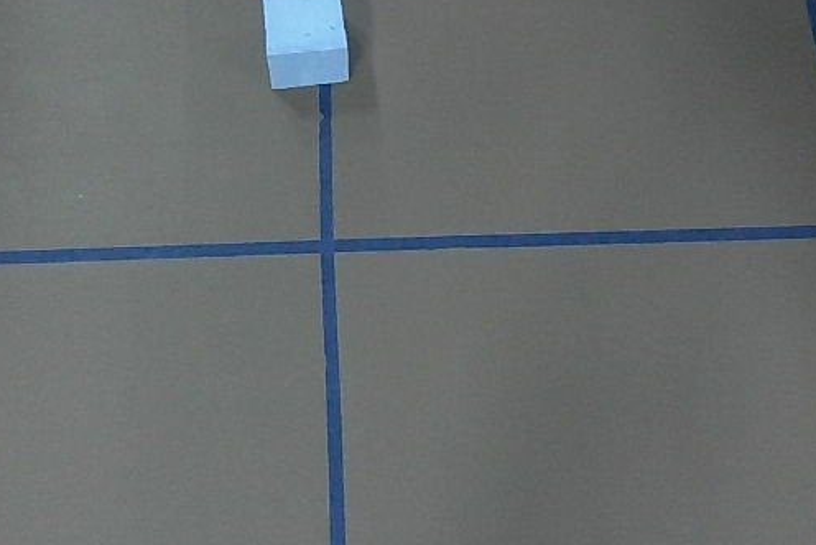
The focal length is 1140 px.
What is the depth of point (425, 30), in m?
0.910
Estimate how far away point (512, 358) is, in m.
0.805
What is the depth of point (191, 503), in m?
0.754
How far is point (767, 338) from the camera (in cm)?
81.8
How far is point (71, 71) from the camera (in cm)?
88.2
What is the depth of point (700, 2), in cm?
93.3
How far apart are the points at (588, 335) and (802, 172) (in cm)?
21.8
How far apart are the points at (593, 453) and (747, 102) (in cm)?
30.2
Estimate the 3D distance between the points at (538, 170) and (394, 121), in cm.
11.7
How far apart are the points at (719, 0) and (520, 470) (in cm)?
41.2
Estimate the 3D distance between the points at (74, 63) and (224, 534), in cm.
37.0
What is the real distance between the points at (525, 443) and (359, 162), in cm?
23.6
